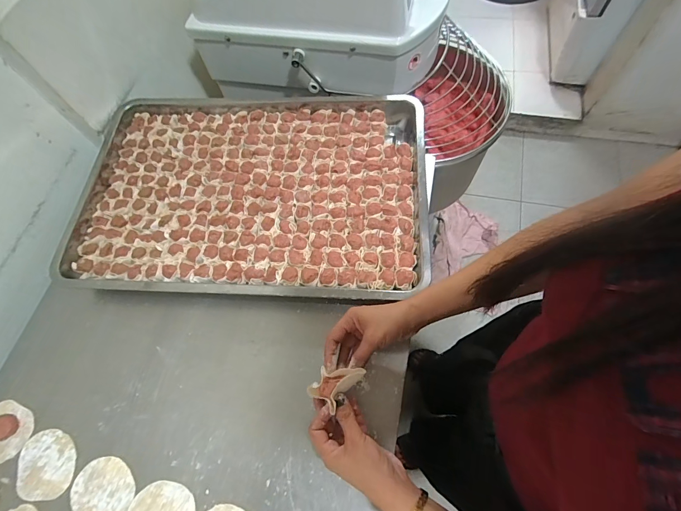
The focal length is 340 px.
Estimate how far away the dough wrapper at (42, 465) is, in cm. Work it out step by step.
Edge pixels: (47, 429), (47, 501)
Physical size ≈ 9.7 cm
Size in the image = 501 - 429 = 72 px
Depth = focal length · physical size / size in the image = 340 · 9.7 / 72 = 45.8 cm
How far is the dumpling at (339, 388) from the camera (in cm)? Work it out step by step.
Edge pixels: (364, 369), (329, 414)
Physical size ≈ 7.0 cm
Size in the image = √((364 - 329)² + (414 - 369)²) = 57 px
Depth = focal length · physical size / size in the image = 340 · 7.0 / 57 = 41.8 cm
